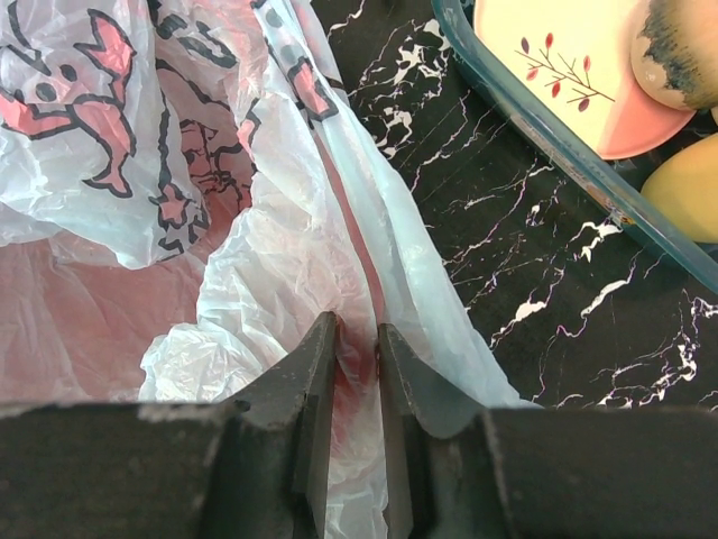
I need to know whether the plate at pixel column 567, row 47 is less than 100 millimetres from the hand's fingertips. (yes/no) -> no
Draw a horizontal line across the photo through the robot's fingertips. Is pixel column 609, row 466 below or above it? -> below
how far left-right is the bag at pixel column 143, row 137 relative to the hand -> 89 millimetres to the left
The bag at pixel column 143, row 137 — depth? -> 180 millimetres
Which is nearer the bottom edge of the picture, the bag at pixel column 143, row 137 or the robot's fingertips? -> the robot's fingertips
